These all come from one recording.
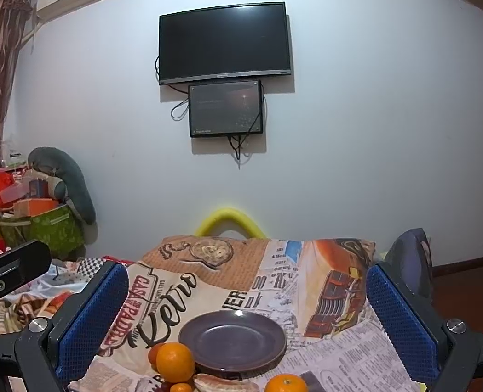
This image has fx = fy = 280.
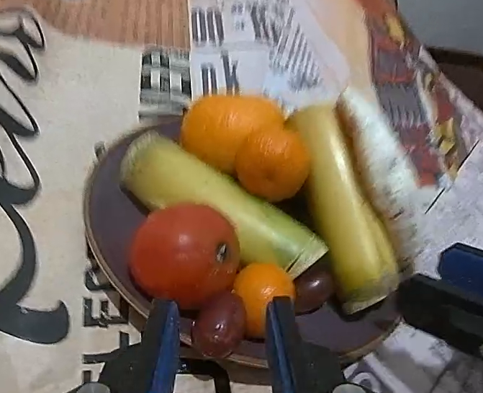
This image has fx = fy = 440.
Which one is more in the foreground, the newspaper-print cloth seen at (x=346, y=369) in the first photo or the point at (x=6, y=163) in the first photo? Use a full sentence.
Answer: Of the newspaper-print cloth seen at (x=346, y=369) in the first photo and the point at (x=6, y=163) in the first photo, the one in front from the camera's view is the newspaper-print cloth seen at (x=346, y=369) in the first photo.
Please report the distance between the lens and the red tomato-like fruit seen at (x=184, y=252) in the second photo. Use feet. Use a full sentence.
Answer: The red tomato-like fruit seen at (x=184, y=252) in the second photo has a depth from the camera of 0.6 feet.
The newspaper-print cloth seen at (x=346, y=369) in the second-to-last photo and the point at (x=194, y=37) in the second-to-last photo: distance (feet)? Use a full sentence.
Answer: A string stretched from the newspaper-print cloth seen at (x=346, y=369) in the second-to-last photo to the point at (x=194, y=37) in the second-to-last photo would measure 5.2 feet.
